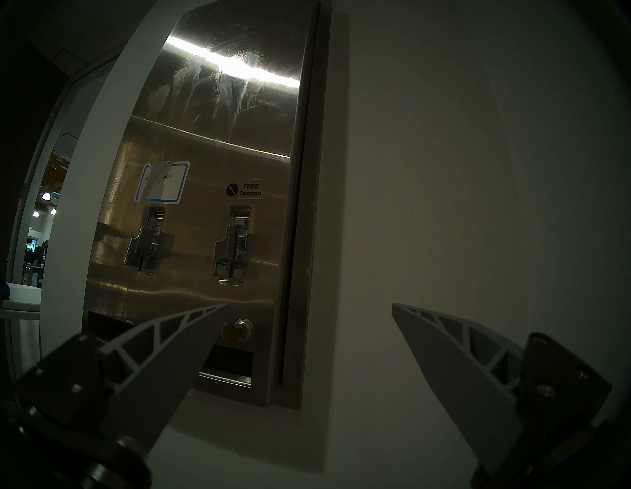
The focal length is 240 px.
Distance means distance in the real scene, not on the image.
**Find the distance between the spot at pixel (342, 69) and the spot at pixel (248, 187). Reply in plain English.**
About 0.255 metres, straight-line.

**Tell me the distance from the viewpoint to the spot at pixel (248, 187). Reply in plain English.**
Around 0.270 metres.

**is the spot at pixel (289, 90) behind the spot at pixel (342, 69) depth-wise
Reply YES or NO.**
NO

**Find the depth of the spot at pixel (257, 111). Reply in plain English.**
The depth is 0.290 metres.

**What depth would a depth sensor at the camera report for the spot at pixel (308, 166)? Reply in plain English.**
Estimated at 0.318 metres.

**Work out how far the spot at pixel (325, 221) is from the camera's viewpoint. Reply in plain English.**
Maybe 0.301 metres.

